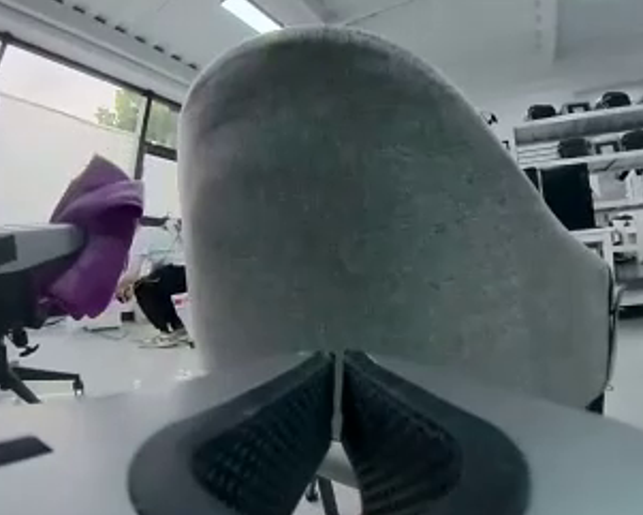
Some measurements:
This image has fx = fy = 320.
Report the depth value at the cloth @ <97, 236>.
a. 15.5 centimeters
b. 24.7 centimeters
b
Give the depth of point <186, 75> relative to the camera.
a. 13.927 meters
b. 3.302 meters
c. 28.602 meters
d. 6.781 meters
b
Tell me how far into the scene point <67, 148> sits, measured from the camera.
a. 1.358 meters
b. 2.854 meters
b
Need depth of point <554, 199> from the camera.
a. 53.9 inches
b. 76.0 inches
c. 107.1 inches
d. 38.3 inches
b
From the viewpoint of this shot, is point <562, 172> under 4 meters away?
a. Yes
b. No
a
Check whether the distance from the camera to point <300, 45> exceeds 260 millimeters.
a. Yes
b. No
b
